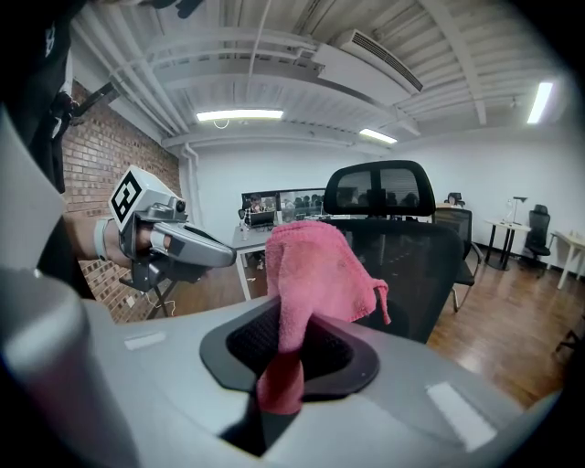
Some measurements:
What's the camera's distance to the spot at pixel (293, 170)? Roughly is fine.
The estimated depth of the spot at pixel (293, 170) from the camera is 124 in.

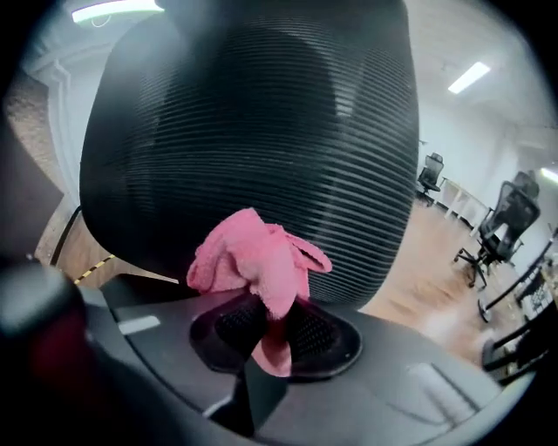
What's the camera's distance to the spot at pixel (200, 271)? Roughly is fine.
The estimated depth of the spot at pixel (200, 271) from the camera is 3 in.

